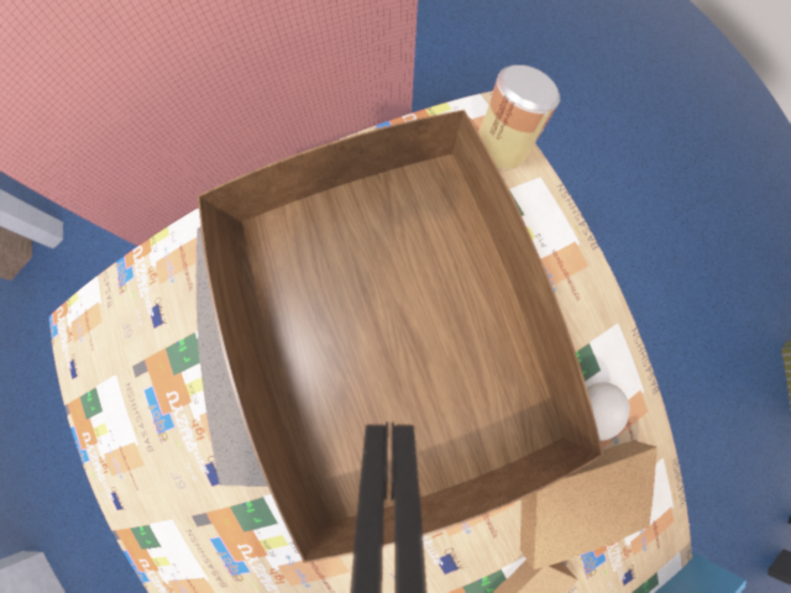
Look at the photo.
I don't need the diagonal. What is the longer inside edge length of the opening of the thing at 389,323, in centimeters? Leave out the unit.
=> 35.5
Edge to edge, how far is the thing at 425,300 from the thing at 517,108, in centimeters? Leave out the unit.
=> 3.0
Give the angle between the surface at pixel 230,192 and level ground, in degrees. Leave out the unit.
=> 90
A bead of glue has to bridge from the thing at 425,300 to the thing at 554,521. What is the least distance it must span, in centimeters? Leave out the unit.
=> 1.3
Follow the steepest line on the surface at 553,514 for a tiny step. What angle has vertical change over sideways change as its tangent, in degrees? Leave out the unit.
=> 0
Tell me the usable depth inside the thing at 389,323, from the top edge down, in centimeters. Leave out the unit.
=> 8.1
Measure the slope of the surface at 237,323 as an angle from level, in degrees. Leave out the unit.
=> 90
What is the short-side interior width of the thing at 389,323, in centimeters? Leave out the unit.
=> 27.9
